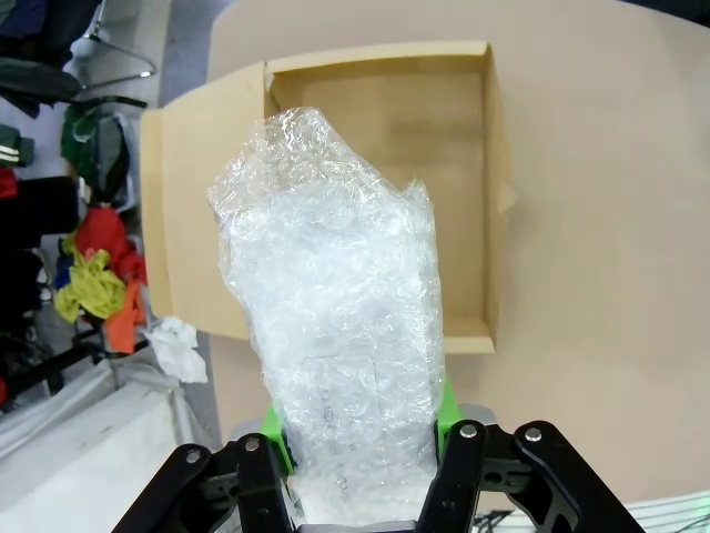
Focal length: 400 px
1. Compute the depth of the spot at (600, 292) in camera coordinates.
A: 6.5in B: 3.0in C: 13.9in D: 1.4in
C
2. Guess how far the spot at (504, 84) is from the lens.
A: 6.2in B: 13.4in
B
3. how far is the spot at (661, 132) from the spot at (444, 230) in real life
A: 6.0in B: 17.1in C: 10.1in
C
4. I need to know if the spot at (237, 288) is closer than 1.7in to the camera.
A: No B: Yes
A
5. distance the spot at (474, 83) and the spot at (237, 288)
A: 6.7in B: 13.2in
B
6. From where this photo was taken, how far away is the spot at (474, 83)?
A: 117.2in B: 57.1in C: 13.6in D: 27.9in
C
7. What's the camera depth reading for the spot at (455, 294)?
A: 15.2in B: 4.8in C: 8.6in D: 26.9in
A
8. how far away is the spot at (444, 230) from the camera in this shot
A: 31.2in B: 14.8in
B
